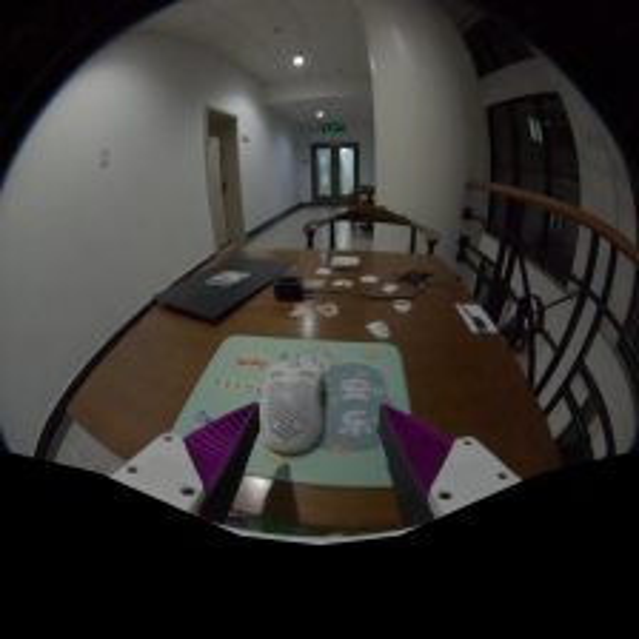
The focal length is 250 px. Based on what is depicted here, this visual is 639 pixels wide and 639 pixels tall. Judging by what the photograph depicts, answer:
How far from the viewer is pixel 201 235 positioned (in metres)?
2.491

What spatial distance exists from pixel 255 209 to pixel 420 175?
10.847ft

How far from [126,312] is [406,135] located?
7.775ft

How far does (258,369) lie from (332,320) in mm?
154

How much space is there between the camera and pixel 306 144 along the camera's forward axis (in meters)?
5.624

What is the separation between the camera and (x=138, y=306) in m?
1.673

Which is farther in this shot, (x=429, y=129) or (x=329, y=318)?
(x=429, y=129)

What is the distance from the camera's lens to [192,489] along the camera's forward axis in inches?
2.50

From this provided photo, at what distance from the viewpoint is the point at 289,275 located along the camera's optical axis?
579 mm

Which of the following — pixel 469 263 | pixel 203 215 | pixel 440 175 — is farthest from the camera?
pixel 203 215

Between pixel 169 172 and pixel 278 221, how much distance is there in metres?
3.451

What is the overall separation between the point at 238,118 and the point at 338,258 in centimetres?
356.2

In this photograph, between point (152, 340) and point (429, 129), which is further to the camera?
point (429, 129)

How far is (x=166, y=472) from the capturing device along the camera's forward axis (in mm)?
67

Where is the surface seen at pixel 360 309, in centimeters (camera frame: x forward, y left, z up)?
(44.0, -7.3, 1.6)

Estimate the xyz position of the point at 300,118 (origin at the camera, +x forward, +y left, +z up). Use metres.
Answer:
(4.621, 0.467, 4.917)

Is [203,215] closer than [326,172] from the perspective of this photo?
Yes

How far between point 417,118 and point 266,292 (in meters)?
1.452

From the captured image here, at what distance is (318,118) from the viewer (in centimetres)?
468.8

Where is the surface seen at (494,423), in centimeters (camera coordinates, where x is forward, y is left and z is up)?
(21.5, -20.2, -12.1)

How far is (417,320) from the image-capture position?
404 millimetres

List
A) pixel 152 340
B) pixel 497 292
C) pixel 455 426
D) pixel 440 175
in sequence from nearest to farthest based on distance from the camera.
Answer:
1. pixel 455 426
2. pixel 152 340
3. pixel 497 292
4. pixel 440 175

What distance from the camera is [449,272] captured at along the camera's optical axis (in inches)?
23.51
